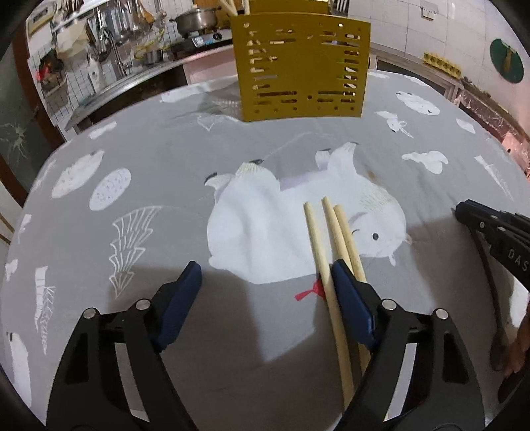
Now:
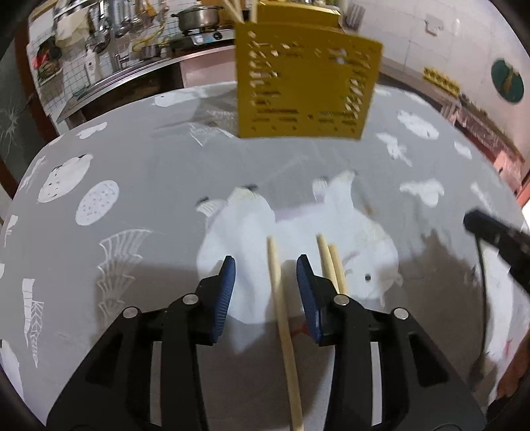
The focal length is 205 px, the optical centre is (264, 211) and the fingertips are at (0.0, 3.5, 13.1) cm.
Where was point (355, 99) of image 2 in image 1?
[351, 78]
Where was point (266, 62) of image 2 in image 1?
[262, 49]
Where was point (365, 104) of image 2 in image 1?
[361, 82]
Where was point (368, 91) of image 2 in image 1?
[362, 68]
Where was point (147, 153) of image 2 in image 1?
[157, 142]
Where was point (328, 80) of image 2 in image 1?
[322, 62]
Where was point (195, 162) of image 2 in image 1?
[202, 145]
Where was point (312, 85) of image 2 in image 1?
[308, 67]
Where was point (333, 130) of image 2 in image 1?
[333, 109]
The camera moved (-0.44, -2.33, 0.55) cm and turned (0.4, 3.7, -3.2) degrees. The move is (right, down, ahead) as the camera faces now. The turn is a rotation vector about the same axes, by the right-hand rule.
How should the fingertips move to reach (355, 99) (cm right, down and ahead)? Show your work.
Same point in image 1: (351, 78)
Lens distortion: too large to triangulate
Depth ~ 18.5 cm
Right of the camera ~ 9.9 cm
Down from the camera ~ -12.2 cm
From the fingertips = (right, down, depth) - fingertips = (9.9, -12.2, 18.5) - (0.0, 3.5, 13.1) = (9.9, -15.7, 5.4) cm
Is that point where the fingertips would close? no
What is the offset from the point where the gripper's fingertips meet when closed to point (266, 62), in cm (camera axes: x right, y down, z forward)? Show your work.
Same point in image 1: (262, 49)
Lens distortion: too large to triangulate
Depth ~ 15.2 cm
Right of the camera ~ 0.1 cm
Down from the camera ~ -13.7 cm
From the fingertips = (right, down, depth) - fingertips = (0.1, -13.7, 15.2) - (0.0, 3.5, 13.1) = (0.1, -17.2, 2.1) cm
Is that point where the fingertips would close? no
